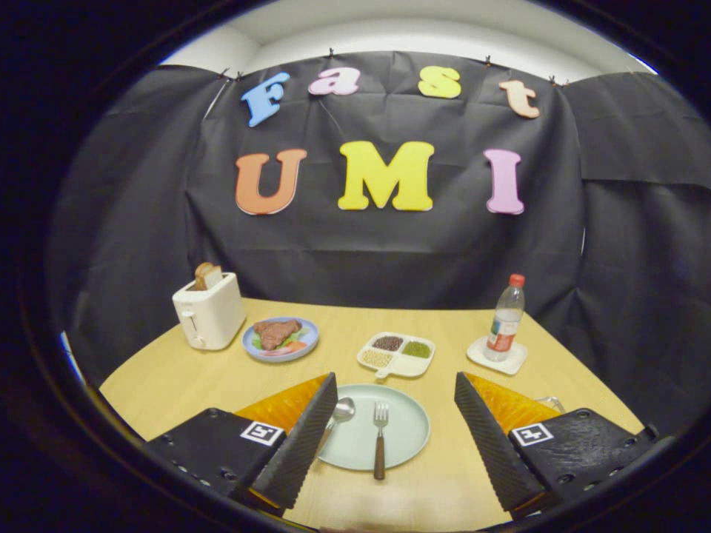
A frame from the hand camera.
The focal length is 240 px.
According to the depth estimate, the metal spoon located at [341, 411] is 32.0 cm from the camera.
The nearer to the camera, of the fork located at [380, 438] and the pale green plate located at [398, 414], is the fork.
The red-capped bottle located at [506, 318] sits 40.6 cm from the camera.
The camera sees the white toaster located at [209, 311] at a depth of 46.3 cm.
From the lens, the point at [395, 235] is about 86.1 cm away.
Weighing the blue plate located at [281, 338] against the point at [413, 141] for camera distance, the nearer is the blue plate located at [281, 338].
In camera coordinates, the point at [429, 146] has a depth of 77.7 cm.
